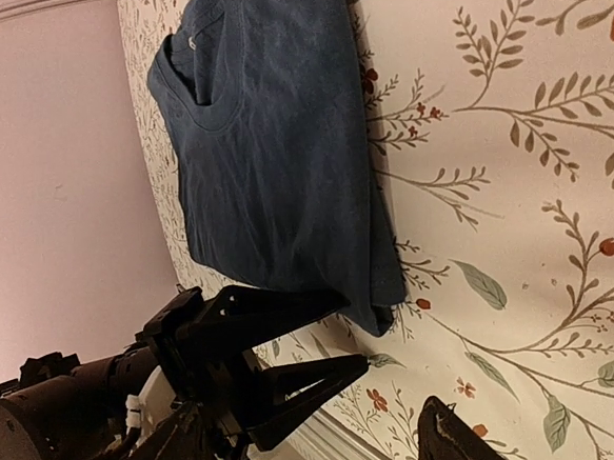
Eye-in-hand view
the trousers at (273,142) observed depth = 0.180 metres
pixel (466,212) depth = 0.120 metres
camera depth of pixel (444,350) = 0.147 metres
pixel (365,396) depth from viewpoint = 0.219 metres
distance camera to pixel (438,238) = 0.134 metres
